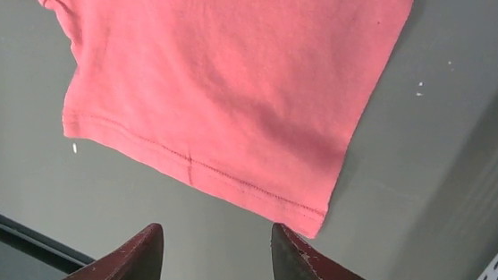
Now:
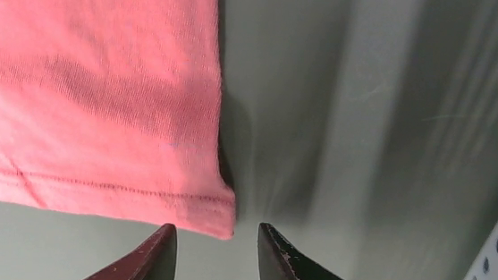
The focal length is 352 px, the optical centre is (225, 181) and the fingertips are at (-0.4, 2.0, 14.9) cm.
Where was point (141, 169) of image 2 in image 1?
[275, 178]
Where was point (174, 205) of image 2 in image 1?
[284, 207]
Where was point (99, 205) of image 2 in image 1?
[231, 194]
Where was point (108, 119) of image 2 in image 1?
[278, 144]
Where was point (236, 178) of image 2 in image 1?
[333, 201]
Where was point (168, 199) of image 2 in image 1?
[282, 202]
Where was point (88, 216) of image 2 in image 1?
[219, 200]
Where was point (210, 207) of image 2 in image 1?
[307, 214]
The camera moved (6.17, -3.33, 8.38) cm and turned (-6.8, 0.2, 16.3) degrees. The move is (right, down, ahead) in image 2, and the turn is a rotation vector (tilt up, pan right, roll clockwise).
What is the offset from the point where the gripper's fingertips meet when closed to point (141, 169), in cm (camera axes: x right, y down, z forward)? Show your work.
Match in image 1: (275, 178)
Lens distortion: small
Without the rotation = (275, 178) rotated by (6.8, -0.2, -16.3) degrees = (265, 123)
Shift in x = 265 - 141 = 124 px
Pixels from centre = 265 - 225 = 40 px
Depth = (focal length · move right - pixels from centre · move ahead) / shift = (352 · 6.17 - 40 · 8.38) / 124 = (2171.84 - 335.2) / 124 = 1836.64 / 124 = 14.8 cm
Right of the camera = (x - centre x) · depth / focal length = (141 - 225) · 14.8 / 352 = -3.5 cm
Down from the camera = (y - centre y) · depth / focal length = (169 - 181) · 14.8 / 352 = -0.5 cm
Offset = (right, down, depth) - fingertips = (-3.5, -0.5, 14.8) - (-0.4, 2.0, 14.9) = (-3.1, -2.5, -0.1) cm
Between the fingers? no
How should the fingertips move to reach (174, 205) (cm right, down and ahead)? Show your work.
Match in image 1: (284, 207)
Lens distortion: small
Without the rotation = (284, 207) rotated by (6.8, -0.2, -16.3) degrees = (282, 148)
Shift in x = 282 - 174 = 108 px
Pixels from centre = 282 - 225 = 57 px
Depth = (focal length · move right - pixels from centre · move ahead) / shift = (352 · 6.17 - 57 · 8.38) / 108 = (2171.84 - 477.66) / 108 = 1694.18 / 108 = 15.7 cm
Right of the camera = (x - centre x) · depth / focal length = (174 - 225) · 15.7 / 352 = -2.3 cm
Down from the camera = (y - centre y) · depth / focal length = (205 - 181) · 15.7 / 352 = 1.1 cm
Offset = (right, down, depth) - fingertips = (-2.3, 1.1, 15.7) - (-0.4, 2.0, 14.9) = (-1.9, -0.9, 0.8) cm
Between the fingers? maybe
